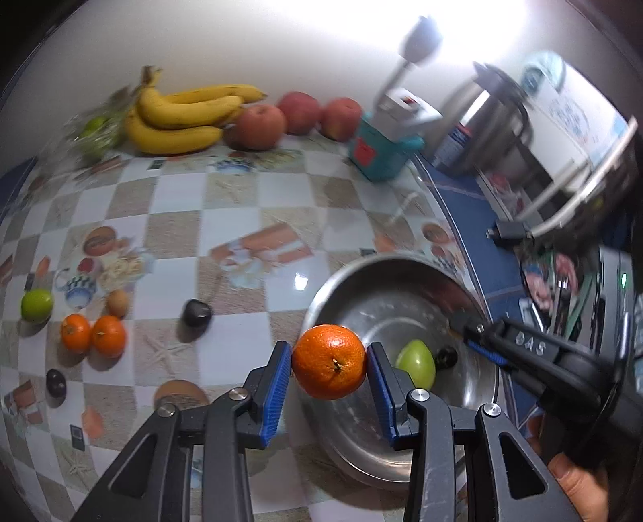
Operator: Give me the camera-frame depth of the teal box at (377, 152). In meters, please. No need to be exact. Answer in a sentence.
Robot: The teal box at (377, 152) lies at roughly 0.30 meters from the camera.
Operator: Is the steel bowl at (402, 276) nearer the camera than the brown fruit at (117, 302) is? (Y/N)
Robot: N.
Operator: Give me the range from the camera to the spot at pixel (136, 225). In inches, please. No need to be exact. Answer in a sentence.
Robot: Measured from the camera, the spot at pixel (136, 225) is 8 inches away.
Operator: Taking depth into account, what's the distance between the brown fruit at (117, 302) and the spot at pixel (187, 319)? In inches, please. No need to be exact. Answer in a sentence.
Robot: The 3D distance between the brown fruit at (117, 302) and the spot at pixel (187, 319) comes to 3 inches.
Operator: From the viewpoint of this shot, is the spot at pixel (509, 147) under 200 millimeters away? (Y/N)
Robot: N.
